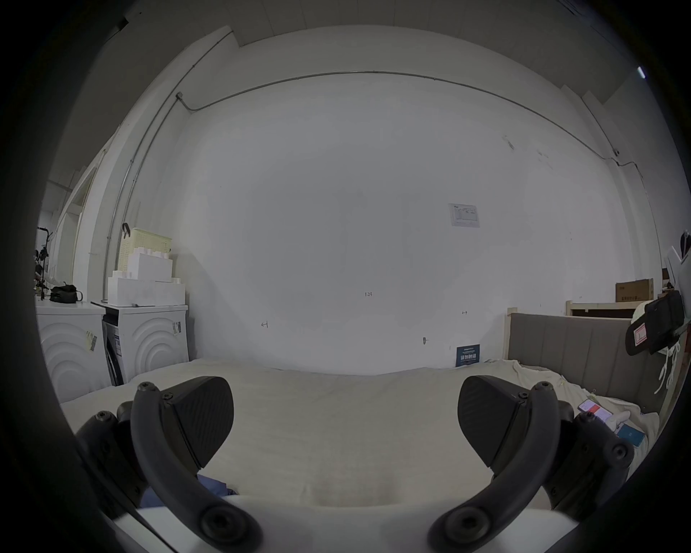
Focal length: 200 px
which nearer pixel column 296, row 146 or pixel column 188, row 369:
pixel column 188, row 369
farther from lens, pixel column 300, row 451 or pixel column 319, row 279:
pixel column 319, row 279
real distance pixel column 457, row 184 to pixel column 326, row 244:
1.0 m
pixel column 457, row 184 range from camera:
1.2 m
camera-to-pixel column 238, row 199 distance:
1.3 m
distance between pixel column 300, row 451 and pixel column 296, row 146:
1.7 m
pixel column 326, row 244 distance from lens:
1.2 m
